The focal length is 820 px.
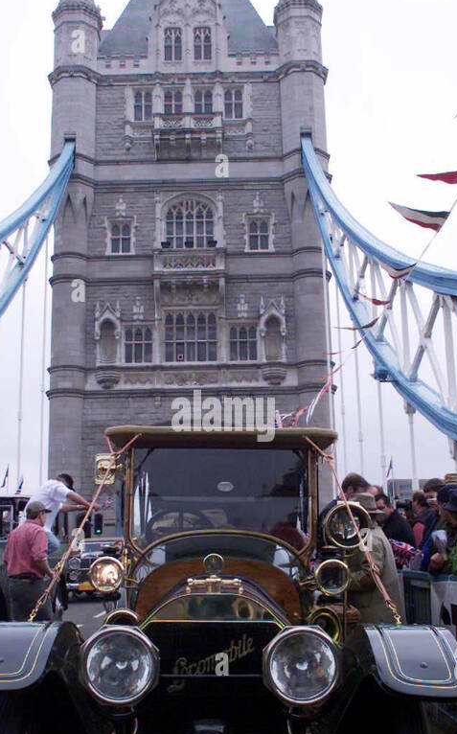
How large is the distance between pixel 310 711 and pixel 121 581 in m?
1.03

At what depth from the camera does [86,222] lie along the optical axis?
115 ft

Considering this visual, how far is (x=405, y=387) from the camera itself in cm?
2257

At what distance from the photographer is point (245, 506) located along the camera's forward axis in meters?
3.91

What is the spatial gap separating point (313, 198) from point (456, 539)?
3086cm

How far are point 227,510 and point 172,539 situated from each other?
1.11 feet

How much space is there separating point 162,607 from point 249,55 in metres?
38.7

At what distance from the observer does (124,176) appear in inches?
1420

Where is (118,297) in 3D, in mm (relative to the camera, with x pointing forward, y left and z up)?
(33919, 4486, 2770)

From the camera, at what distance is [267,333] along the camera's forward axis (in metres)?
33.3

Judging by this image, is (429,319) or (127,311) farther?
(127,311)

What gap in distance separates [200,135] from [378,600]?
33.4 meters

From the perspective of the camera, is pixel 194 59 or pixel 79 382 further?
pixel 194 59

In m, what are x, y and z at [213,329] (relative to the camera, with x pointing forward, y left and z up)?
(33.89, 0.63, 1.50)

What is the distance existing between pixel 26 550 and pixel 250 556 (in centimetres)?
398

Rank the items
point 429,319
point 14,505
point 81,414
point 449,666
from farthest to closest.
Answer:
1. point 81,414
2. point 429,319
3. point 14,505
4. point 449,666

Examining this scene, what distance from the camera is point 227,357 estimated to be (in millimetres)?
33163

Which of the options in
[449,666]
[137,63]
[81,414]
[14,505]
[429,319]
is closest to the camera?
[449,666]

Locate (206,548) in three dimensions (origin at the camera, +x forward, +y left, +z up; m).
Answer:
(3.65, 0.10, -0.82)

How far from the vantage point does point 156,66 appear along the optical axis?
3828 centimetres

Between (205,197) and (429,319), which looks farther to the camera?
(205,197)

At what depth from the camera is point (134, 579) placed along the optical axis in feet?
12.2

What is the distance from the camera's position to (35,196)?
33.8 metres
